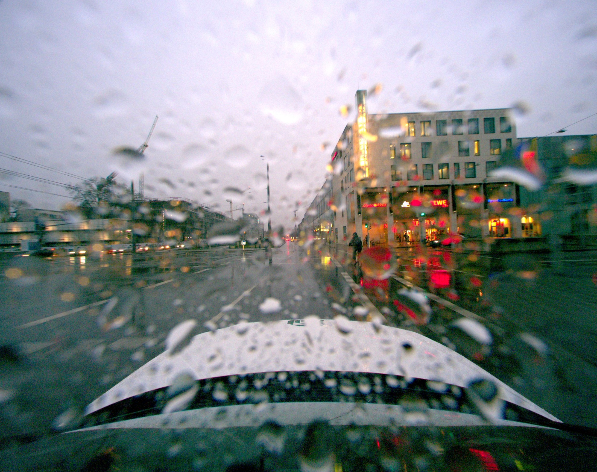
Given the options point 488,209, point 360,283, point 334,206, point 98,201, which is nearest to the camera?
point 360,283

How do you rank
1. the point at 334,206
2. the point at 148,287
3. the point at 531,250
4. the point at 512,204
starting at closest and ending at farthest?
the point at 148,287
the point at 531,250
the point at 512,204
the point at 334,206

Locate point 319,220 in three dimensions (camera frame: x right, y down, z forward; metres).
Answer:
(3.52, -2.87, 47.51)

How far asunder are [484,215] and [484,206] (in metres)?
1.43

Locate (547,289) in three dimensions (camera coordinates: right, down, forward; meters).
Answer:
(6.13, 1.35, 5.59)

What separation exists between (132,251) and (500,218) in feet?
203

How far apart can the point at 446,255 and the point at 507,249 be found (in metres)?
4.02

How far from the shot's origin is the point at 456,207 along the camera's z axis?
35.4m

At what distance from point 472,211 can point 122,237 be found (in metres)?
81.4

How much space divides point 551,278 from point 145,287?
497 inches

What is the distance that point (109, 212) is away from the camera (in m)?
63.3

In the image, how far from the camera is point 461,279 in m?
7.28

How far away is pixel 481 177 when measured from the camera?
117 ft

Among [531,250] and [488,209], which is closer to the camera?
[531,250]

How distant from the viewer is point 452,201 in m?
35.6

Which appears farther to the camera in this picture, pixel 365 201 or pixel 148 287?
pixel 365 201

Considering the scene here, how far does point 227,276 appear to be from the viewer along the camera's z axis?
94.1 ft

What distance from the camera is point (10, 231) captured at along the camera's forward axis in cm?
5558

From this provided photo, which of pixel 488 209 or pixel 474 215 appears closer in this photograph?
pixel 488 209

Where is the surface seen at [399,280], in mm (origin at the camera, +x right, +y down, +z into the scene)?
(3211, 1508, 7388)

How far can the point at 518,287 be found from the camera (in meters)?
5.92

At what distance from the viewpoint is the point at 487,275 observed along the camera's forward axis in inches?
308

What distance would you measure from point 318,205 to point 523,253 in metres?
35.6
